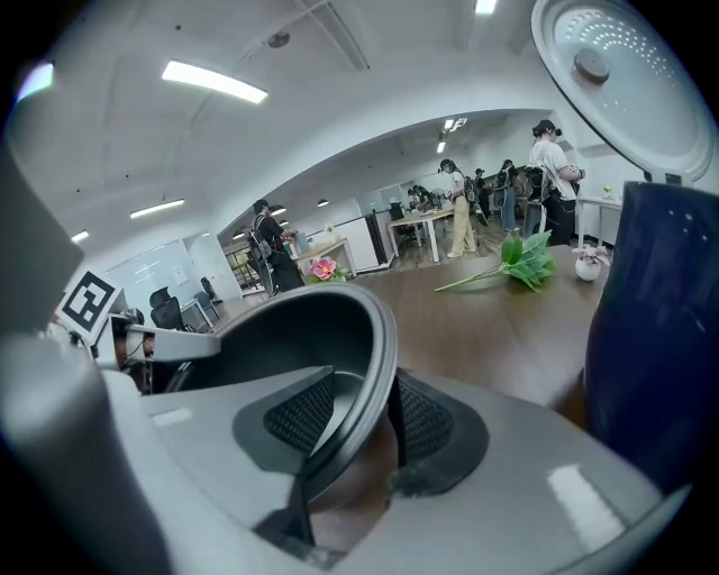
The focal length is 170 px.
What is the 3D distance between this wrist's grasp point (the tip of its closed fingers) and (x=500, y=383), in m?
0.19

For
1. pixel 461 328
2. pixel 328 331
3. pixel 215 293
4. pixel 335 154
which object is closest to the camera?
pixel 328 331

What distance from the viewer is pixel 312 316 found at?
0.518ft

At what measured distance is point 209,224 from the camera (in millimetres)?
3817

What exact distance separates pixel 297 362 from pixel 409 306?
0.911 ft

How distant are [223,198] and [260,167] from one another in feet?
5.15

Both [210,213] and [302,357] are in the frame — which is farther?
[210,213]

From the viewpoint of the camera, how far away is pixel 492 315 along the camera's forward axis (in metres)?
0.26

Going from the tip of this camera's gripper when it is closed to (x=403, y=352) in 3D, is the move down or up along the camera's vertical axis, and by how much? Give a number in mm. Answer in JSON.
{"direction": "down", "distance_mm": 56}

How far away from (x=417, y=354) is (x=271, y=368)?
21.2cm

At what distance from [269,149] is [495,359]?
4.07m

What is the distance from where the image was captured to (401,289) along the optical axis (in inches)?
18.28

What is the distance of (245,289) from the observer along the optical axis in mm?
4939

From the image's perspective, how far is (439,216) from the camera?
2313mm

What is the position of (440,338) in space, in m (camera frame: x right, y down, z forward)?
(0.129, 0.088, 0.261)

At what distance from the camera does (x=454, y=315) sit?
299 mm

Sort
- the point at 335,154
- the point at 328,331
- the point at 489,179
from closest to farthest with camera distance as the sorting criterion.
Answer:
1. the point at 328,331
2. the point at 335,154
3. the point at 489,179

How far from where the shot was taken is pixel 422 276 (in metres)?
0.49

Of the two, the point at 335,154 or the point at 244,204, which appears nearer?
the point at 335,154

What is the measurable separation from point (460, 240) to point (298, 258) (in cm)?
247.3

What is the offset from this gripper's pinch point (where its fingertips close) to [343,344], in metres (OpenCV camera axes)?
(-0.012, 0.002, 0.049)

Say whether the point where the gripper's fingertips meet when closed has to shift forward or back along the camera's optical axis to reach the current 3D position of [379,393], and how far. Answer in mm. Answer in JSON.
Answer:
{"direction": "back", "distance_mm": 28}

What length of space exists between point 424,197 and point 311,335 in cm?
476.0

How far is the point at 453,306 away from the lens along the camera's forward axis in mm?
324

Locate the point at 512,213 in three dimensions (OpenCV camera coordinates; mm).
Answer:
(3026, -1452, 2633)

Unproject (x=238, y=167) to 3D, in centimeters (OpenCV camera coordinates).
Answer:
(-273.2, -259.0, 280.0)

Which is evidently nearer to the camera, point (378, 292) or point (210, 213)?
point (378, 292)
